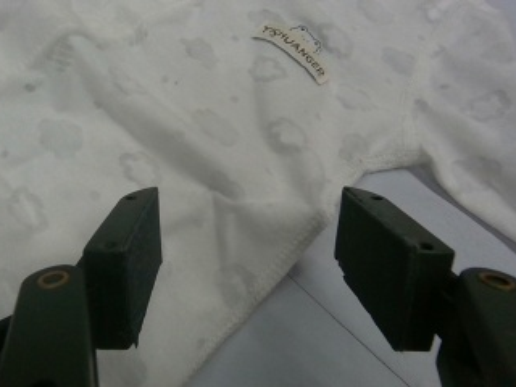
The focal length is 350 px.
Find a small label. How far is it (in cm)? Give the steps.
Pixel: (291, 41)
Edge pixels: (268, 24), (324, 64)
Size in the image = √((324 - 268)² + (64 - 24)²) = 69 px
Actual size ≈ 3.3 cm
Distance from the camera = focal length × actual size / size in the image = 350 × 3.3 / 69 = 16.7 cm
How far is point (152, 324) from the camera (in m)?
0.107
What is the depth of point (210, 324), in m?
0.109
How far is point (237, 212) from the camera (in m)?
0.121
